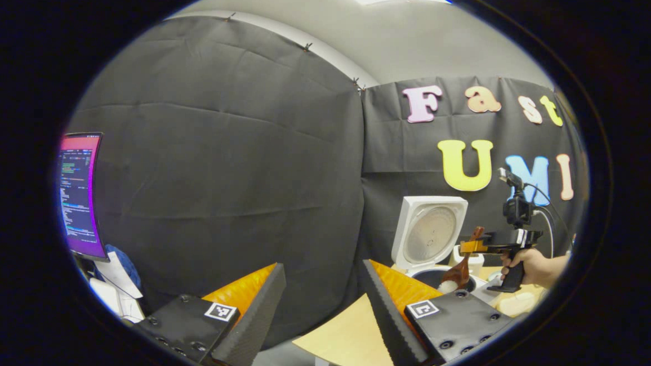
> What is the depth value of the point at column 375, row 213? Roughly is fine. Don't use digits.
one hundred thirteen centimetres
> How far does the white rice cooker at column 429, row 232 lie from the point of view of this shot? Roughly is fine. Don't use digits.
forty-six centimetres
> Need depth of the point at column 280, row 254 from the camera. Roughly is fine. Don't use digits.
seventy-two centimetres
> How far off is the point at column 370, row 239 from whoever took this picture? Roughly is fine. Don't use digits.
one hundred twelve centimetres
> Which is nearer to us in this shot, the point at column 444, row 197 or the point at column 282, row 108?
the point at column 444, row 197
> How far away from the viewer does the point at column 358, row 144 sit? Roughly is fine. Don't use digits.
one hundred twenty-four centimetres
